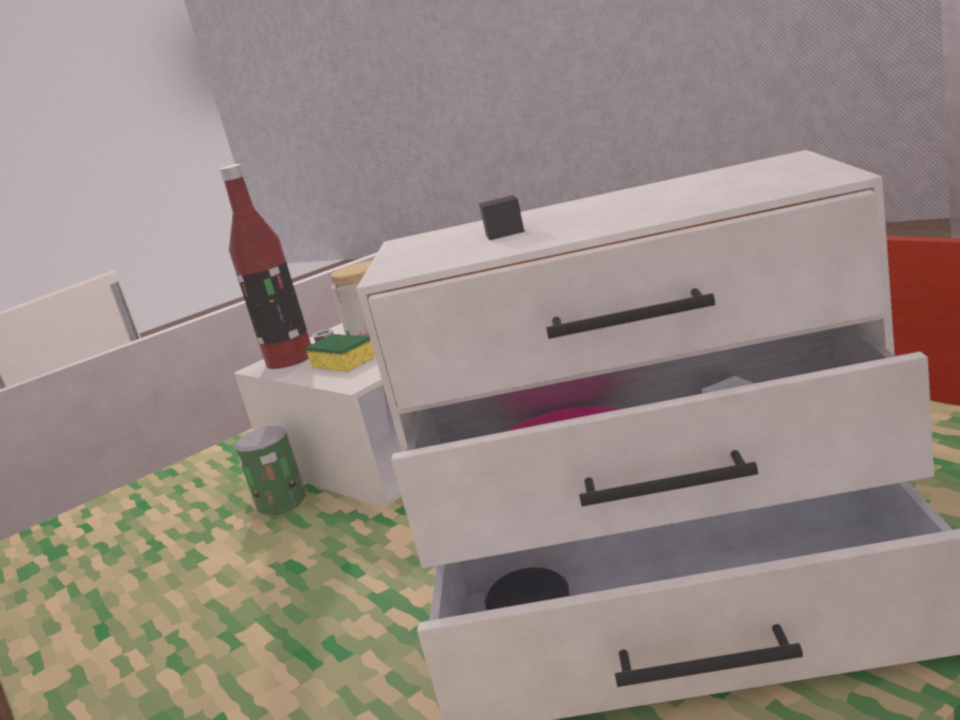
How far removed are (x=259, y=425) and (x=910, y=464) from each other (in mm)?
942

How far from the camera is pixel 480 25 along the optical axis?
4.985m

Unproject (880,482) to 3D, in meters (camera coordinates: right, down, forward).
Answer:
(0.341, 0.104, 0.745)

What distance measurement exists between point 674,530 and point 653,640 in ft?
0.690

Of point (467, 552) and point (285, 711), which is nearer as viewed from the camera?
point (467, 552)

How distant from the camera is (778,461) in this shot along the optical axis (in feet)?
2.429

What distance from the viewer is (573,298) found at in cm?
78.1

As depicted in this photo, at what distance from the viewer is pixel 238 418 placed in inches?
71.65

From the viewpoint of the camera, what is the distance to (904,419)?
2.377 ft

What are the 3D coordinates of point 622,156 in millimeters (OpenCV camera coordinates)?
(785, -1121, 4818)

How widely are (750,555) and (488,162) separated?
4.649 meters

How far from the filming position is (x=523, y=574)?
0.892 meters

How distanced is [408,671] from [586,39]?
14.289 feet

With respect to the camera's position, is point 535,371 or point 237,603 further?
point 237,603

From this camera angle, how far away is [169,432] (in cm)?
173.8

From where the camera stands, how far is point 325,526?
118.1cm

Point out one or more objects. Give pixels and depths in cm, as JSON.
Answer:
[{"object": "block", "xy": [501, 217], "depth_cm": 85.7}, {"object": "bottle", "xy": [264, 279], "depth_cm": 127.4}]

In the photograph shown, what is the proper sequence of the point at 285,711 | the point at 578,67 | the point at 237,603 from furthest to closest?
the point at 578,67
the point at 237,603
the point at 285,711
